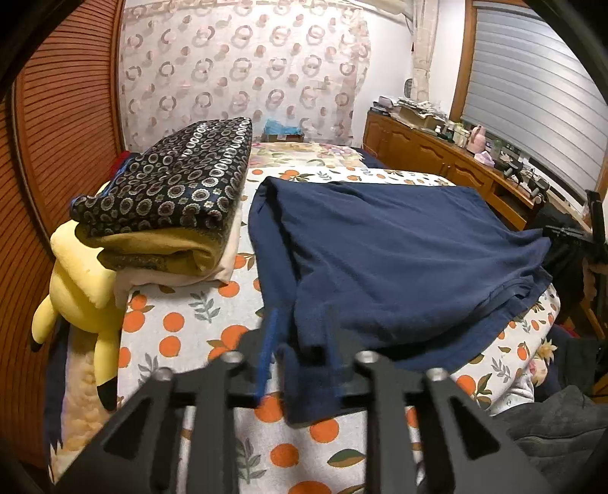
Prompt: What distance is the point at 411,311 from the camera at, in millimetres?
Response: It's roughly 185 mm from the lens.

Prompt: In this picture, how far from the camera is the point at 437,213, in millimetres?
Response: I'd estimate 358 mm.

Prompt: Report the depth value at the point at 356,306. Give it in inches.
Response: Depth: 7.9 in.

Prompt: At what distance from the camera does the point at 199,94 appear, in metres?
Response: Approximately 1.521 m.

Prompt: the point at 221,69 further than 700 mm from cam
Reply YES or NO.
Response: YES

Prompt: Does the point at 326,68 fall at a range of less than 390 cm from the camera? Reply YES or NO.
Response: YES

